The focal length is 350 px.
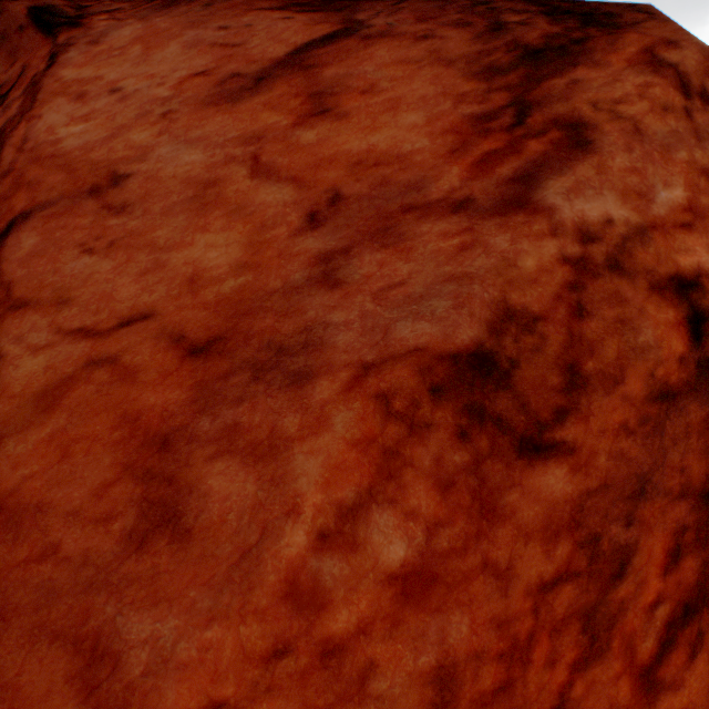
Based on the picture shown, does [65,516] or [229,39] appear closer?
[65,516]

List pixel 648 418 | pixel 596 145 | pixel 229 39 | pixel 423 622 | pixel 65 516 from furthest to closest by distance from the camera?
pixel 229 39, pixel 596 145, pixel 648 418, pixel 65 516, pixel 423 622

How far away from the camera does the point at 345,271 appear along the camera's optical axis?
6.19 ft

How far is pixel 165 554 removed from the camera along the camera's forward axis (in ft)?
4.72

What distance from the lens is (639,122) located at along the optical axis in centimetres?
198

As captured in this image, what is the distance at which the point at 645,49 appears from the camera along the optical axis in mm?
2207

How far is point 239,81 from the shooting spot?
2.92 m

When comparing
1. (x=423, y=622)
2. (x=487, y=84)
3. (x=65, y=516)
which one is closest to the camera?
(x=423, y=622)

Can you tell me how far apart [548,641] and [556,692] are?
0.78ft

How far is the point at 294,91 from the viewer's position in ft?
8.90

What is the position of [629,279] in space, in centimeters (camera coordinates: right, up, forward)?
(137, 37, 176)

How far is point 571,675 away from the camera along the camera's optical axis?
1.57 meters

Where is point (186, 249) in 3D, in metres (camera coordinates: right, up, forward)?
(-1.03, 0.64, 2.18)

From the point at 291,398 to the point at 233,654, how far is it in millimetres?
973

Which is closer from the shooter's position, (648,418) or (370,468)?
(370,468)

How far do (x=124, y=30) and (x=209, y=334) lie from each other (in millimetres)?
4233

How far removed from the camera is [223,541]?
1421mm

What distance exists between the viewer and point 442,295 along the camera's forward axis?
172cm

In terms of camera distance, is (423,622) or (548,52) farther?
(548,52)

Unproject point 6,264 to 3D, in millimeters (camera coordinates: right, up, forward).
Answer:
(-2457, 637, 2500)

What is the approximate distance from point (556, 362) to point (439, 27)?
112 inches

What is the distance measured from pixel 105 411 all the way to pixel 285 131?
2.15m

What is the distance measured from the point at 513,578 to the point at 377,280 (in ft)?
4.81
